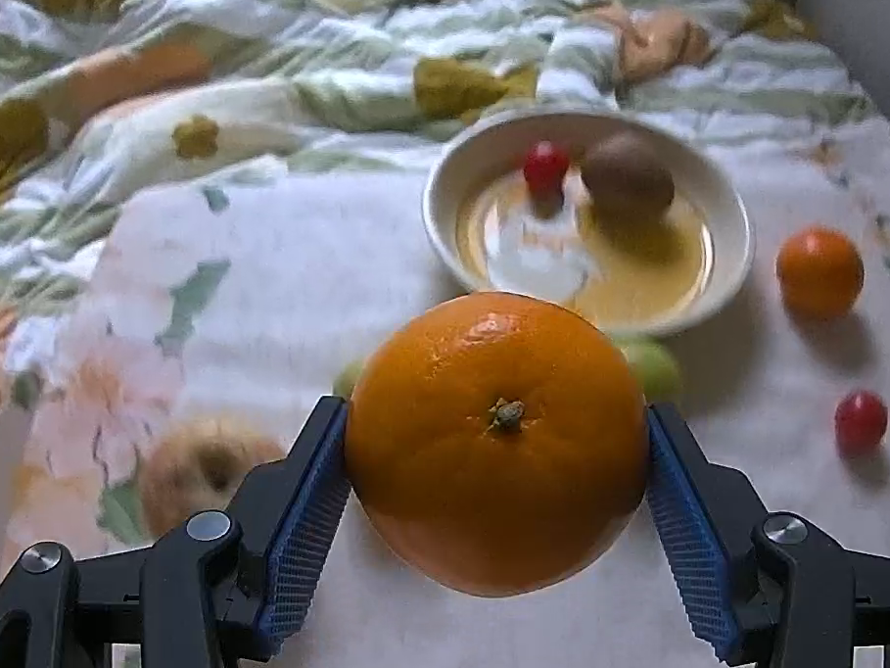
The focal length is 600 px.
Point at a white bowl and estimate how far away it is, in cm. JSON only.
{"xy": [490, 150], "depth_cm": 40.5}
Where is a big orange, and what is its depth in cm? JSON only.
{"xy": [494, 433], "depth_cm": 8.9}
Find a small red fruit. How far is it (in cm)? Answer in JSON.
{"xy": [859, 415], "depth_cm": 26.6}
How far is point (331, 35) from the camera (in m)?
0.878
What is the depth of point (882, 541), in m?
0.238
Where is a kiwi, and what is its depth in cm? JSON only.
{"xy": [626, 180], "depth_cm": 36.1}
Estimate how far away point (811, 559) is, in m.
0.067
